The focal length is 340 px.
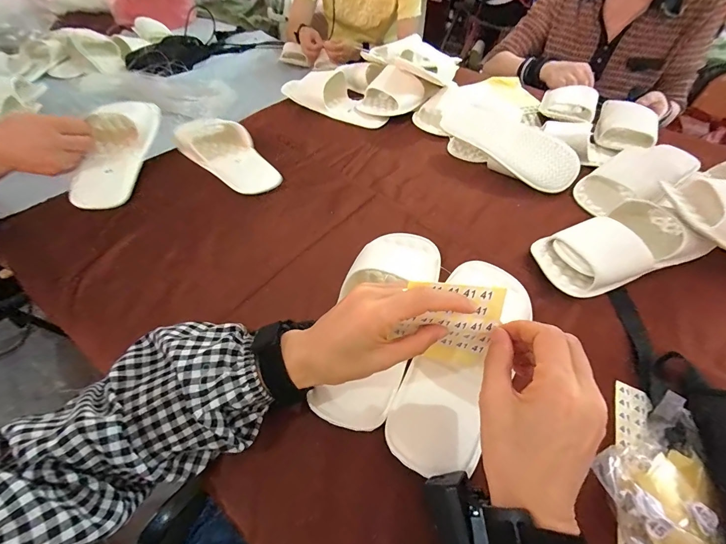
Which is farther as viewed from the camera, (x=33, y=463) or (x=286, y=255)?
(x=286, y=255)

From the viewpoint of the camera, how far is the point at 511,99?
2.449ft

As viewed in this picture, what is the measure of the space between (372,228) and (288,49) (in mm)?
889

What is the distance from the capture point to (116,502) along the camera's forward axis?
244 mm

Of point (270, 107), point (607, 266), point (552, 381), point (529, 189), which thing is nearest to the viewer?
point (552, 381)

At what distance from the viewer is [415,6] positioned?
1.10m

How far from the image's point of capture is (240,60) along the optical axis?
1.06m

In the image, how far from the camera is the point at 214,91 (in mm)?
874

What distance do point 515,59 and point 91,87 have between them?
1084 mm

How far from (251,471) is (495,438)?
0.21m

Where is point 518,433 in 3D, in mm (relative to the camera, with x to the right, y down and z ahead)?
(96, 101, 211)

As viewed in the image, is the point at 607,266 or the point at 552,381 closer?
the point at 552,381

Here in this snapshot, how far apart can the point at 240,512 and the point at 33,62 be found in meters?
1.30

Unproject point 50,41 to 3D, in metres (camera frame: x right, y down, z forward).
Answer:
(-0.872, -0.641, 0.939)

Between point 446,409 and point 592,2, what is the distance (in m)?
1.06

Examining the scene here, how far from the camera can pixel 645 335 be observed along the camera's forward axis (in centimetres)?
38.9

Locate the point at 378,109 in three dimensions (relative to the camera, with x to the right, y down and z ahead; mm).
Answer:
(30, -320, 674)

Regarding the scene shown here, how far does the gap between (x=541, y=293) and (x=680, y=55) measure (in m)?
0.86

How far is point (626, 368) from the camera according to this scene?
36.6 cm

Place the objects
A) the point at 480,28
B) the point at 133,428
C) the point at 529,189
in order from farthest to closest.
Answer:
1. the point at 480,28
2. the point at 529,189
3. the point at 133,428

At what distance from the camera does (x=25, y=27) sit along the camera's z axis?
39.30 inches

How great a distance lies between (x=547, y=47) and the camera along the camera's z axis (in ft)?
3.02

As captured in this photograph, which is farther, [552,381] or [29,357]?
[29,357]
